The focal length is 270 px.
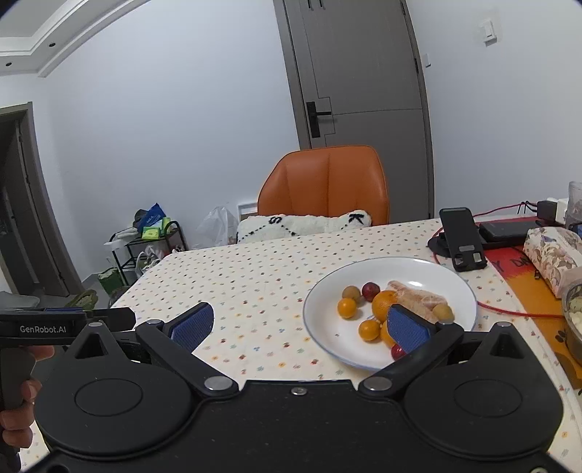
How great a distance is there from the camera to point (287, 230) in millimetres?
880

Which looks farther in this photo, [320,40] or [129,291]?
[320,40]

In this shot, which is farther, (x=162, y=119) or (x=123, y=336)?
(x=162, y=119)

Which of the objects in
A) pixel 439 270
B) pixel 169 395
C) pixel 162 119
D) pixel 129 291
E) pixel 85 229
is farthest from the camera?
pixel 85 229

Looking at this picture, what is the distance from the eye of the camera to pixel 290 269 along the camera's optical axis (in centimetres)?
49.4

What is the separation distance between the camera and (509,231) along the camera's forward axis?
0.418 metres

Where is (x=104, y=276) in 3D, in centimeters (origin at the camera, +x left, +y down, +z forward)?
(164.8, 30.7, 185.9)

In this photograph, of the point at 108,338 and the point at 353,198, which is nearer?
the point at 108,338

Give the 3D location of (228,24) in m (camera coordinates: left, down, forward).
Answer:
(0.486, -1.477, 1.383)

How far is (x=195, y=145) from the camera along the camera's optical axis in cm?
175.1

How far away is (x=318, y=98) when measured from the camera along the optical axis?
1579mm

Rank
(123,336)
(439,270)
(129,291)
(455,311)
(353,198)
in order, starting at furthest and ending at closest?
(353,198) → (129,291) → (439,270) → (455,311) → (123,336)

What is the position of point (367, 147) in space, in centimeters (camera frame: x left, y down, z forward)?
(-22.4, -30.3, 83.6)

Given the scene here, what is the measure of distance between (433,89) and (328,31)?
77.2cm

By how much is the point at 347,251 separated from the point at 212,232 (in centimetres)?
138.6

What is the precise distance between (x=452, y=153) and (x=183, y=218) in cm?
193.2

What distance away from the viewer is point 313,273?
46.8cm

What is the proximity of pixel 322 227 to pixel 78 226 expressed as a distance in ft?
8.581

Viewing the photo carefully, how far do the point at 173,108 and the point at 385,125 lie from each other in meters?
1.487

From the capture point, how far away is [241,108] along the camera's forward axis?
163.7 centimetres

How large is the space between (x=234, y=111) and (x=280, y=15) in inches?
30.17

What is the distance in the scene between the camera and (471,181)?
3.910 ft

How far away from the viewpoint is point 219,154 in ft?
5.806
